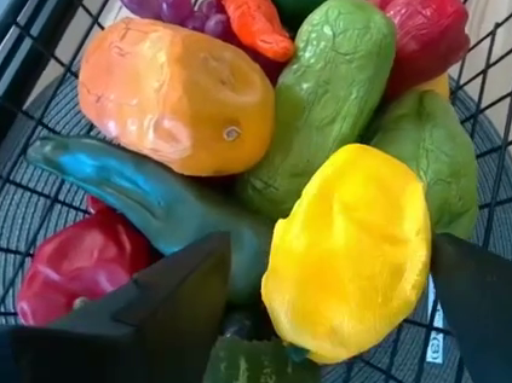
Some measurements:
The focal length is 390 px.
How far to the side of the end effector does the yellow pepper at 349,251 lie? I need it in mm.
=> right: 3
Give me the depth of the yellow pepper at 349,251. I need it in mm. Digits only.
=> 109
